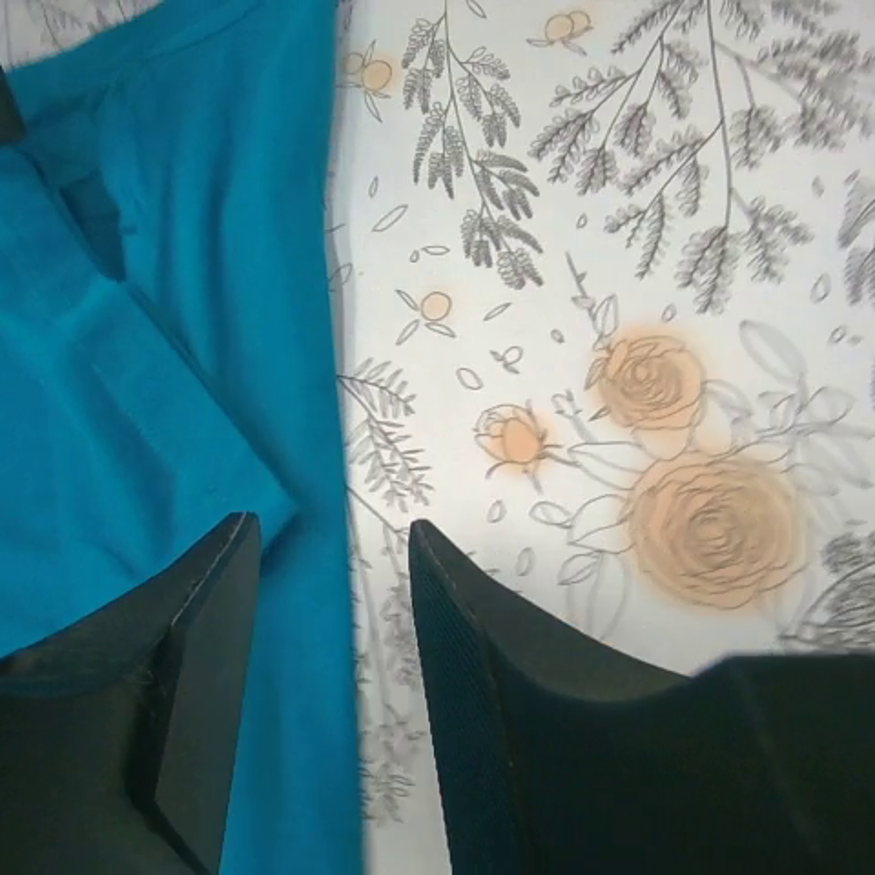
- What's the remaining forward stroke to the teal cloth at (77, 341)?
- 73mm
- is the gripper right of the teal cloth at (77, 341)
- yes
